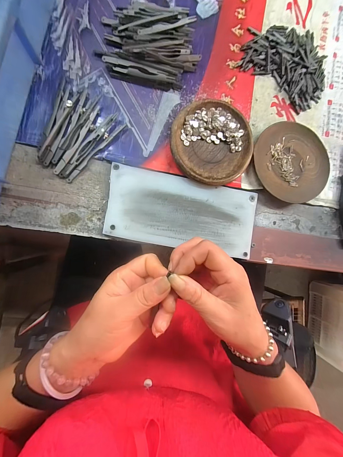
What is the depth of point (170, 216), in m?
0.26
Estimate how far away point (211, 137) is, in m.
0.27
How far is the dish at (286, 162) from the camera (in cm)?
29.6
